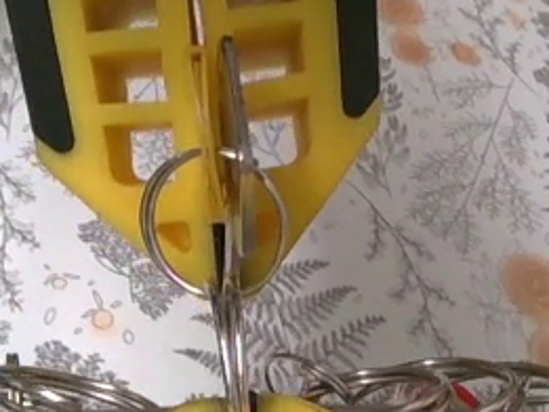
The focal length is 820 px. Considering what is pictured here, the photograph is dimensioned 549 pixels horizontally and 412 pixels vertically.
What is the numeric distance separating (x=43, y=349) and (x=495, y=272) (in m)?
0.231

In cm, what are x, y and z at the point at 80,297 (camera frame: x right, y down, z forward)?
(-8.5, 4.0, 36.3)

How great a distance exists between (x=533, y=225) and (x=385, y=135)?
94 millimetres

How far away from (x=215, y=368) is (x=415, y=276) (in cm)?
11.8

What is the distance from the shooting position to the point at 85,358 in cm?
34.7

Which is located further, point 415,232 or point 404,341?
point 415,232

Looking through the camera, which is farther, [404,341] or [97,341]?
[404,341]

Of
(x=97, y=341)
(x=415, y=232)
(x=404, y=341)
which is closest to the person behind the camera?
(x=97, y=341)

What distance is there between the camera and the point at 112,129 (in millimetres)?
121

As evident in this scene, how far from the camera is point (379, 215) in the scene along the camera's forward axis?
0.437 m

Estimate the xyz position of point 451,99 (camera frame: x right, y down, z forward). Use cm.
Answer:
(10.8, -6.6, 51.0)

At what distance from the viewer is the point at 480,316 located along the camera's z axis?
0.416 m

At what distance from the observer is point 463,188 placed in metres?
0.467

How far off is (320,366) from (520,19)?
328mm

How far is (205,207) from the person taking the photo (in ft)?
0.399

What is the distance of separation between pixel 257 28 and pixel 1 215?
0.289 metres

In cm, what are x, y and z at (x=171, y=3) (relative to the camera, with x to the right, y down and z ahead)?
(-1.4, -2.8, 11.3)

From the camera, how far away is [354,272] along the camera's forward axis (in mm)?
411

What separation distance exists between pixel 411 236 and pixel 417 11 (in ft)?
0.634

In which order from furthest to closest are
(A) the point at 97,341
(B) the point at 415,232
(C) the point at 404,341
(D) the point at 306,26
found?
1. (B) the point at 415,232
2. (C) the point at 404,341
3. (A) the point at 97,341
4. (D) the point at 306,26

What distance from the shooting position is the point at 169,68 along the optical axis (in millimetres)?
116

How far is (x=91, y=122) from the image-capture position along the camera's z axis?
11.9 centimetres

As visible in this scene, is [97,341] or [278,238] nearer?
[278,238]
